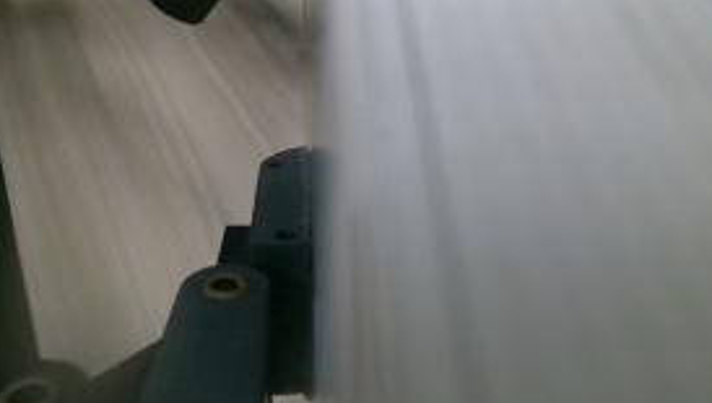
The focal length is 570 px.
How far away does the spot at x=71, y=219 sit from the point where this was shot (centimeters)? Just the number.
17.5
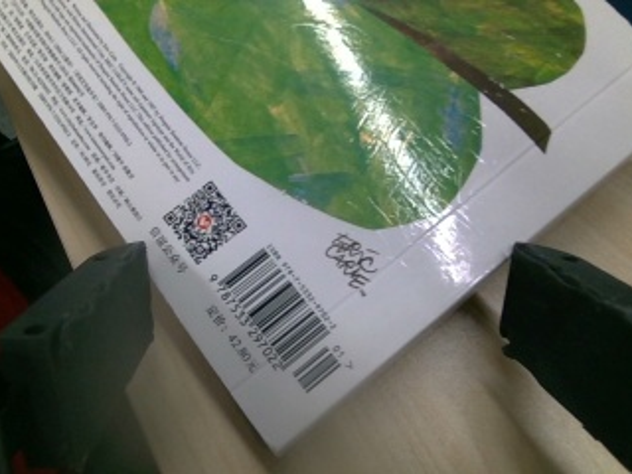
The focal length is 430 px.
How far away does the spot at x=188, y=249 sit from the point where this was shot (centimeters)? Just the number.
9.2
